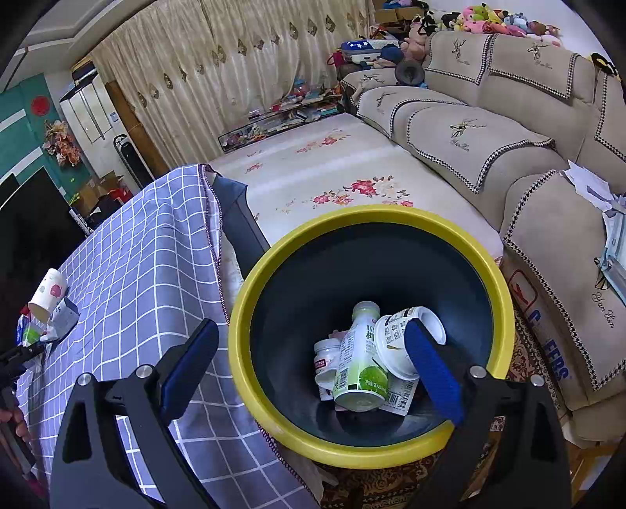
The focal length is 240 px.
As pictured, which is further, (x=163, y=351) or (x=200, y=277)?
(x=200, y=277)

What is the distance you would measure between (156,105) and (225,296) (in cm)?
272.5

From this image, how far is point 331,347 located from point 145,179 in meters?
2.394

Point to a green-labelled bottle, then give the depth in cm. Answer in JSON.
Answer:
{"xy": [359, 360], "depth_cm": 22.9}

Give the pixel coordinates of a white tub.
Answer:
[403,336]

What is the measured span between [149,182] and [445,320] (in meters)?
2.511

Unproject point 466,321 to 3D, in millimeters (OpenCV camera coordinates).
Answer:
(147, 61, 187)

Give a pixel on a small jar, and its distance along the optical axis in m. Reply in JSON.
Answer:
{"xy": [324, 356], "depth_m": 0.285}

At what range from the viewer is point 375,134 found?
4.710 feet

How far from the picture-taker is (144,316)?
158mm

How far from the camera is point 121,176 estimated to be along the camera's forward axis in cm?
166.3

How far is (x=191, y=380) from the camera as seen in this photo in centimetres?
7.6

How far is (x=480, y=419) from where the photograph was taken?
1.68 inches

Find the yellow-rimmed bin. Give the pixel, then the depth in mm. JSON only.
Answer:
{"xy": [296, 242], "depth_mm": 235}

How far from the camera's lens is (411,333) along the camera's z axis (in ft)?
0.342

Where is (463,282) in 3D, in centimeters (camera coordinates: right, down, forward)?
(14.0, 2.3, 18.9)

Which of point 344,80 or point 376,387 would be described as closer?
point 376,387

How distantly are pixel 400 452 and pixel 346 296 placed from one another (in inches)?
8.41

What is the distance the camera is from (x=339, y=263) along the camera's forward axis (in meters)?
0.264

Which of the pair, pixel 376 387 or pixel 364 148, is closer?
pixel 376 387

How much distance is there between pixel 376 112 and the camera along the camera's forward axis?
1293 mm
